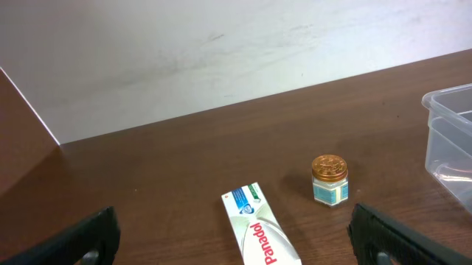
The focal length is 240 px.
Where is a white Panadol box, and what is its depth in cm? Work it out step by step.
Pixel: (266, 247)
Endpoints: (237, 241), (276, 222)
Size in pixels = √((276 − 237)² + (241 − 222)²) = 43 px
Real size ≈ 4.6 cm
Distance = focal length × real size ÷ size in pixels = 240 × 4.6 ÷ 43 = 25.7 cm
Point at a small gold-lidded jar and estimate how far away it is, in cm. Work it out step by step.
Pixel: (328, 165)
Endpoints: (330, 154), (330, 205)
Size in pixels = 205 − 154 = 51 px
Real size ≈ 6.1 cm
Distance = focal length × real size ÷ size in pixels = 240 × 6.1 ÷ 51 = 28.7 cm
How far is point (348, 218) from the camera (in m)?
0.273
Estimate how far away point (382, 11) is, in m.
0.531
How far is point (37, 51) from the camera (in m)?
0.573
